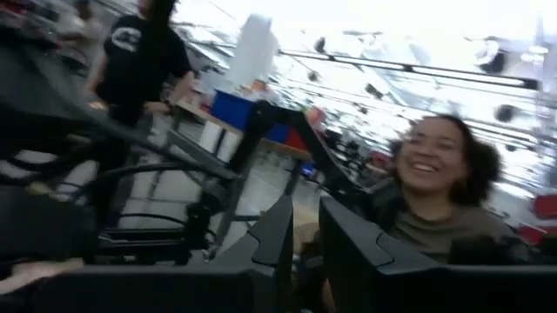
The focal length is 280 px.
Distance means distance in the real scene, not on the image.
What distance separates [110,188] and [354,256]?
56.3cm

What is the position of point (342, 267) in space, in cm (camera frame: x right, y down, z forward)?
(1.7, 3.0, 7.8)

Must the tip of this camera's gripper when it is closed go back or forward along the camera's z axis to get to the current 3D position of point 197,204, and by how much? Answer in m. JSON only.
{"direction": "forward", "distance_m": 0.587}

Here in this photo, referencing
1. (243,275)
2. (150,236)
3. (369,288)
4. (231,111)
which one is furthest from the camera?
(231,111)

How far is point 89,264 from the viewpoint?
1.720 feet

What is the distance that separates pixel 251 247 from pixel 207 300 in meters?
0.030

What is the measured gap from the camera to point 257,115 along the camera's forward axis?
681 mm

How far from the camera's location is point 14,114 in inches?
6.23

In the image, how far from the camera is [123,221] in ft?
2.193

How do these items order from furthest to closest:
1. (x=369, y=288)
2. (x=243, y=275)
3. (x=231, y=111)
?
(x=231, y=111), (x=369, y=288), (x=243, y=275)

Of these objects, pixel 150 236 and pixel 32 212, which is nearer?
pixel 32 212

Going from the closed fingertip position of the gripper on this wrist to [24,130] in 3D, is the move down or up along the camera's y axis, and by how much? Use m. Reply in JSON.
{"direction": "up", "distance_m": 0.036}

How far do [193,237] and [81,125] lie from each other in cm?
56.6

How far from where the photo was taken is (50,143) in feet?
0.637

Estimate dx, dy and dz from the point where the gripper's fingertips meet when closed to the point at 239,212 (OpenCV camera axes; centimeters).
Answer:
(-32.8, 39.3, 207.0)

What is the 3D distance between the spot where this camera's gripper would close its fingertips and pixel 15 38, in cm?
22.4

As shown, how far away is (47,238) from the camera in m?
0.160

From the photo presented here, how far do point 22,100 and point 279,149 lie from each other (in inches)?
74.33

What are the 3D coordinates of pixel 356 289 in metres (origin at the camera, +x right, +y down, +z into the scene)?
(0.018, 0.032, 0.069)

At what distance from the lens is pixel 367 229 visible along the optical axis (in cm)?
7.6

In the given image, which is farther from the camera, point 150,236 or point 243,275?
point 150,236

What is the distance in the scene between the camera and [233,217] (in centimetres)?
206.4

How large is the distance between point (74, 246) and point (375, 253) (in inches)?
7.51

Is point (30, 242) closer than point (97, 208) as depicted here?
Yes

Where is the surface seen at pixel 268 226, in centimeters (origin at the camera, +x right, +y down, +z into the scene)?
(-0.3, 1.9, 7.8)

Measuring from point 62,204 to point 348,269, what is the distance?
179mm

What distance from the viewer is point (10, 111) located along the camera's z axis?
0.157 meters
